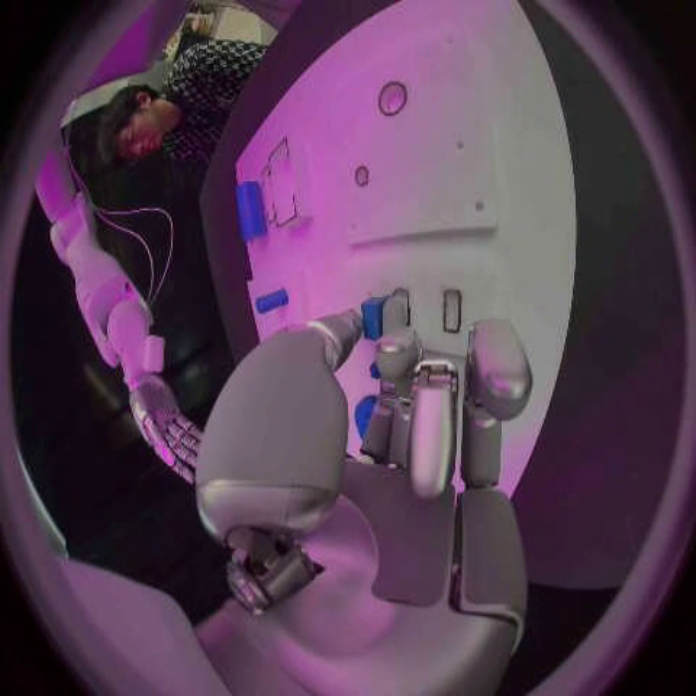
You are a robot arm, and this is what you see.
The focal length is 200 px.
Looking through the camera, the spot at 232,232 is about 30 cm away.
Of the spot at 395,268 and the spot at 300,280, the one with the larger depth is the spot at 300,280.
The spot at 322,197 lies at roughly 16 cm from the camera.
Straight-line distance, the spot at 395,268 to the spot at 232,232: 33 cm.
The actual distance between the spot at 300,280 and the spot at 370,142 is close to 13 cm.
